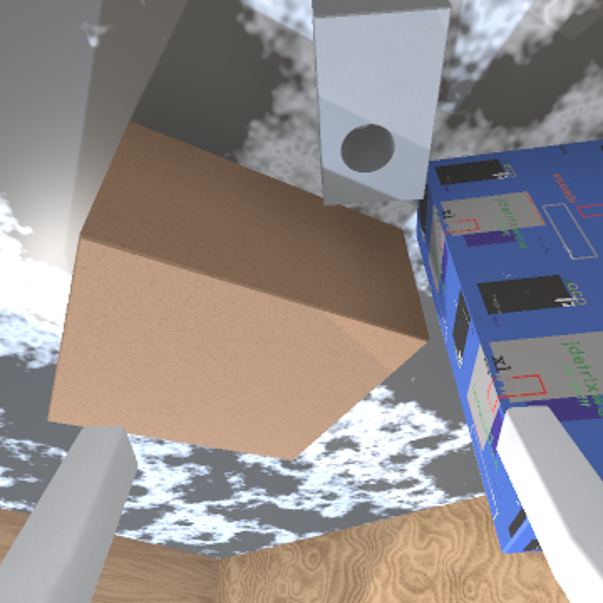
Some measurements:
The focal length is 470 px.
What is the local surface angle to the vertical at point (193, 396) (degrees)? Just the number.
90
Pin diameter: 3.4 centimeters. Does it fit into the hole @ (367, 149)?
no
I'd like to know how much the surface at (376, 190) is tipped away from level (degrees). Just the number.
0
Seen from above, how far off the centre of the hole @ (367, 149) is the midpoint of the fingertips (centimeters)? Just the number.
2.3
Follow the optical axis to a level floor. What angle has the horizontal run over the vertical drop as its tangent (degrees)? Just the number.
49
